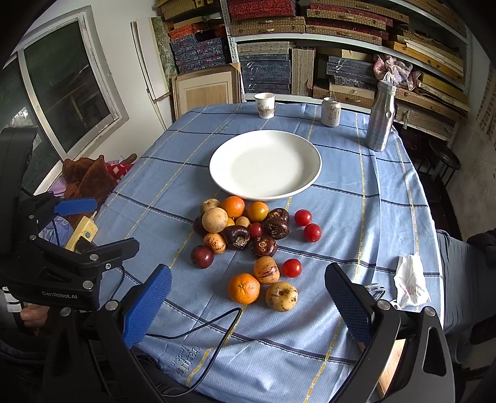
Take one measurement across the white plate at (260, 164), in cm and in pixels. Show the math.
Actual span: about 25.5 cm
Edges: (209, 165), (321, 165)
Span in pixels = 321 - 209 = 112 px
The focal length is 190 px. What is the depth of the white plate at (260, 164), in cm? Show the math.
Depth = focal length * actual span / span in pixels = 190 * 25.5 / 112 = 43.3 cm
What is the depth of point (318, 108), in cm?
61.9
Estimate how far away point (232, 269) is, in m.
0.311
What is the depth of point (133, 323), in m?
0.065
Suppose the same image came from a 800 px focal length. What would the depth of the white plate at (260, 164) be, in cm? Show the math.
Depth = focal length * actual span / span in pixels = 800 * 25.5 / 112 = 182.1 cm
